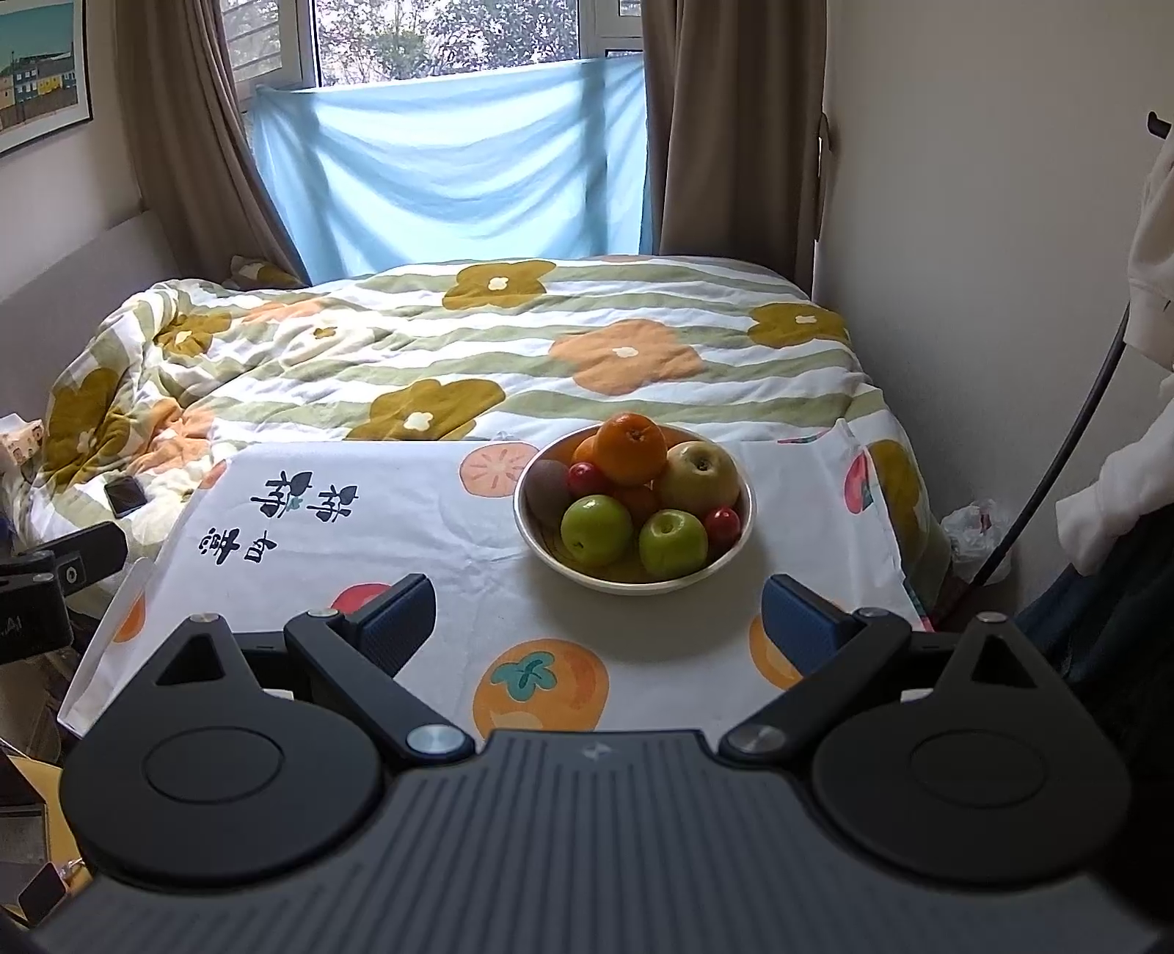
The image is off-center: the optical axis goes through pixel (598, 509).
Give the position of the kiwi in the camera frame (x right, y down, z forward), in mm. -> (-37, 22, 452)
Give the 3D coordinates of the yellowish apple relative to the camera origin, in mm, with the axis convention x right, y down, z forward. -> (88, 12, 436)
